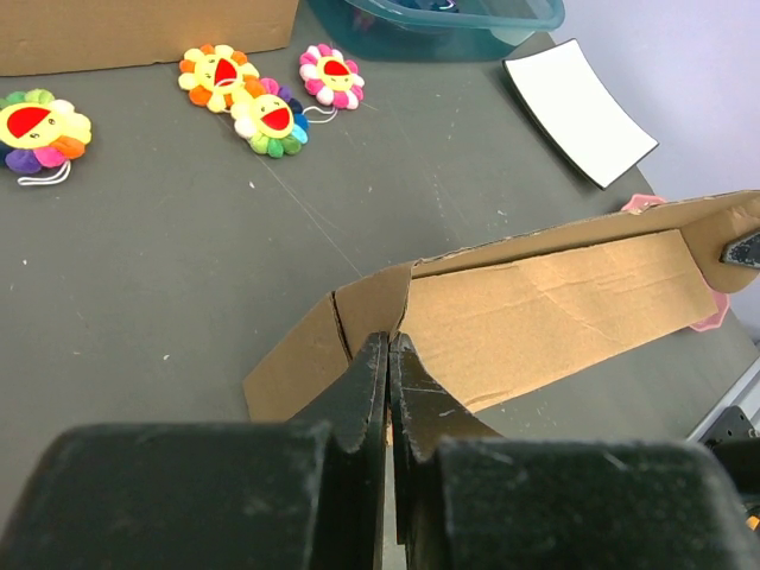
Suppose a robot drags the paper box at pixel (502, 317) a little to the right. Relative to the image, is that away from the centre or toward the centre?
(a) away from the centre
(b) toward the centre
a
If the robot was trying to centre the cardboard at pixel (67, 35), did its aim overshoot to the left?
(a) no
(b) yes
a
